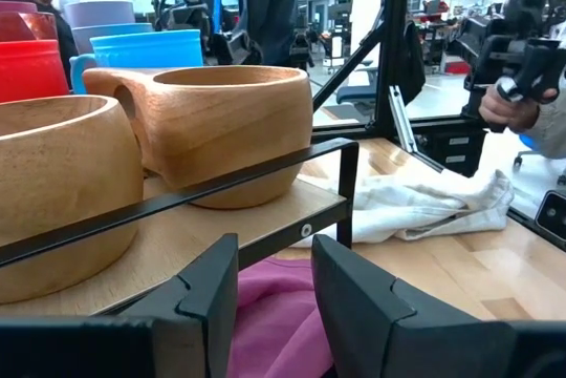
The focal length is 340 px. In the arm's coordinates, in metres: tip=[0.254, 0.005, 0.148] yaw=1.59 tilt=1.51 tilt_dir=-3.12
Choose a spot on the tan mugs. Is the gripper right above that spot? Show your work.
Tan mugs: pixel (225, 125)
Going straight down, the gripper lands: below the image
Error right in the image ~ -0.019 m
Error up in the image ~ 0.054 m
Image right, in the arm's axes = (cos(yaw), sin(yaw)) = (cos(1.59), sin(1.59)) = (-0.019, 1.000)
Image up, in the arm's axes = (-sin(yaw), cos(yaw)) = (-1.000, -0.019)
Move = error right * image right + error up * image up = -0.019 * (-0.019, 1.000) + 0.054 * (-1.000, -0.019) = (-0.054, -0.020) m
Goal = tip + move = (0.254, 0.005) + (-0.054, -0.020) = (0.200, -0.015) m
Distance to move = sqrt((-0.054)**2 + (-0.020)**2) = 0.058 m
Lined up (within 0.02 m)? 0.058 >= 0.02, so no
